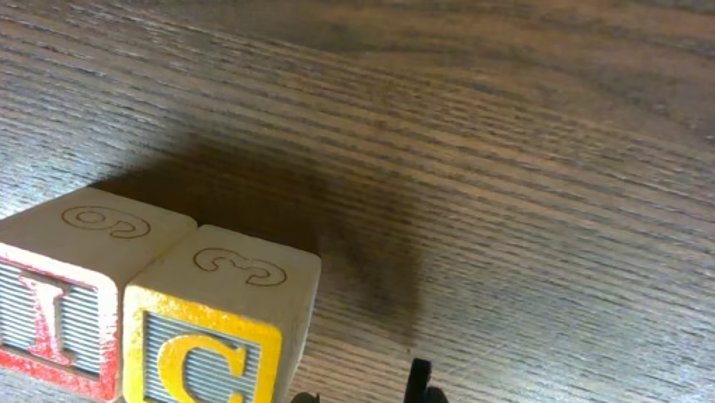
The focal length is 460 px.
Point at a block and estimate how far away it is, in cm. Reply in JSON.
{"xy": [58, 257], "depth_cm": 8.0}
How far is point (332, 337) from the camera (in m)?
0.111
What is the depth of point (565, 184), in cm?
8.6
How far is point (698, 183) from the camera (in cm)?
8.2
